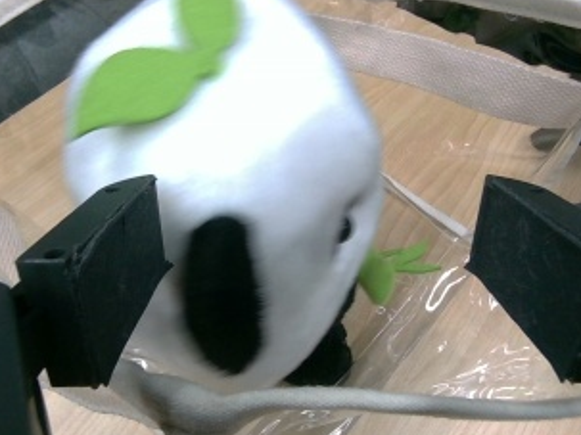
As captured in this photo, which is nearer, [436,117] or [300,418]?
[300,418]

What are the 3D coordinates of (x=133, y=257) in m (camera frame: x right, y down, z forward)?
(-0.033, 0.008, 0.087)

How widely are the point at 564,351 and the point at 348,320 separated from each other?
0.22m

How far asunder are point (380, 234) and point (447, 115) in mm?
146

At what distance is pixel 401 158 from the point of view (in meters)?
0.36

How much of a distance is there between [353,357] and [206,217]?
0.604ft

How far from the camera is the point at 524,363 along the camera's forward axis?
0.27 m

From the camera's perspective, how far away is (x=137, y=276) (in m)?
0.09

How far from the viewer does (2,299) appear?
0.214 ft

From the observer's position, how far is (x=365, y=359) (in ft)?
0.91

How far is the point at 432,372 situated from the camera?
27.1 cm

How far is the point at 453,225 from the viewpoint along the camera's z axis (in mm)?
327

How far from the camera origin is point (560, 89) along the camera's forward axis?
17.5 centimetres

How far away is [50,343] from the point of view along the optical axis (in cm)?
7.1

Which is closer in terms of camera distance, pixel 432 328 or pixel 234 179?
pixel 234 179

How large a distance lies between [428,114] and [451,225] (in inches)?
4.67

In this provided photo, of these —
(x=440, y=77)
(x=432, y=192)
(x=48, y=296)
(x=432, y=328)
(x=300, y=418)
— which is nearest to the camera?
(x=48, y=296)

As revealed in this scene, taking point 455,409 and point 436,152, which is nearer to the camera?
point 455,409

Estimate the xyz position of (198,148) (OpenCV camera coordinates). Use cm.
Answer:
(-3.1, -2.4, 14.2)

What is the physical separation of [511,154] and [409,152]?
0.291 ft

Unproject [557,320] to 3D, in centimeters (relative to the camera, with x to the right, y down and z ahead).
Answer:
(5.0, 1.9, 7.7)

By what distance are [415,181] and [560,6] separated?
0.687 ft

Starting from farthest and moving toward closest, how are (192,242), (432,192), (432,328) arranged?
(432,192), (432,328), (192,242)
